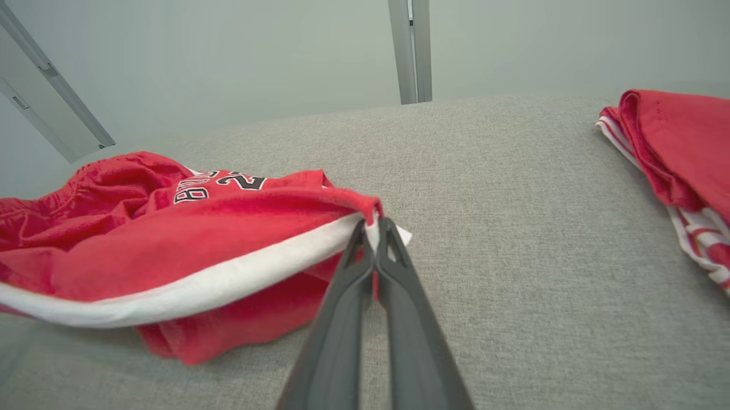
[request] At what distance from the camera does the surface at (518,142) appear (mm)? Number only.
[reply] 244
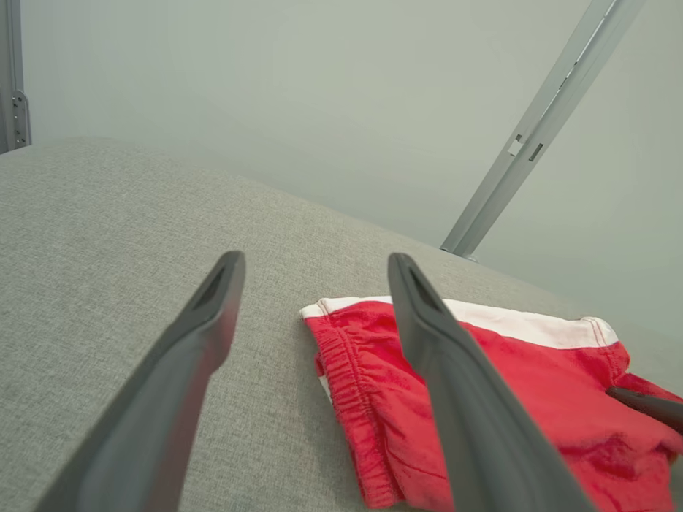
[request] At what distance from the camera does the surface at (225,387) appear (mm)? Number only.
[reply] 202
